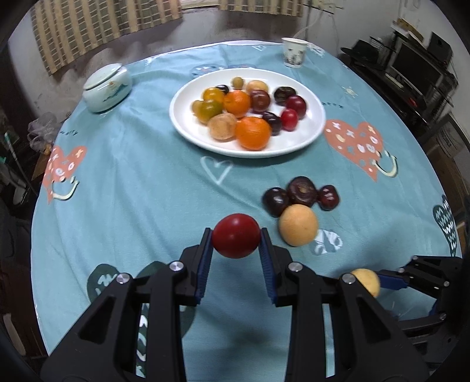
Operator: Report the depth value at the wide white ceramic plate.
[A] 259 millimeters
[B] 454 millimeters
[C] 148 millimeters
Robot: A
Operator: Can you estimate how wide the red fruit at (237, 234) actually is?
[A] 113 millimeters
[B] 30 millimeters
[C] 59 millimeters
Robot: B
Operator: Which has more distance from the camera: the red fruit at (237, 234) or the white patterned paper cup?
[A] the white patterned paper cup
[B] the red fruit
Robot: A
